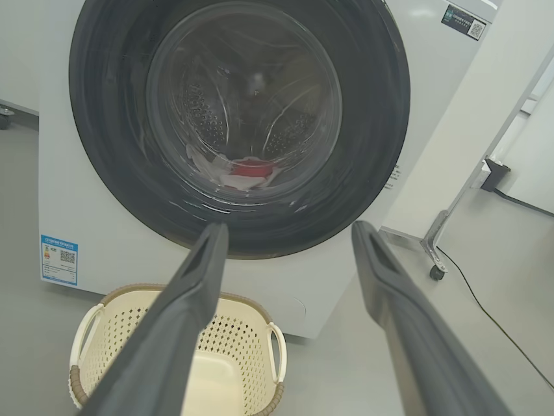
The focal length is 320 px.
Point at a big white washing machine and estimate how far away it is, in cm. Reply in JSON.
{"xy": [255, 67], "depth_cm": 48.9}
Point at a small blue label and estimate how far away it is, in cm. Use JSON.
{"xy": [59, 251], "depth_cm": 56.0}
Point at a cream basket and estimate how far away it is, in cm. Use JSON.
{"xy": [235, 379], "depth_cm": 59.4}
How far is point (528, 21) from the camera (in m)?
0.963
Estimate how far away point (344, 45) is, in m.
0.419
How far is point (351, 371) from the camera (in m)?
0.721
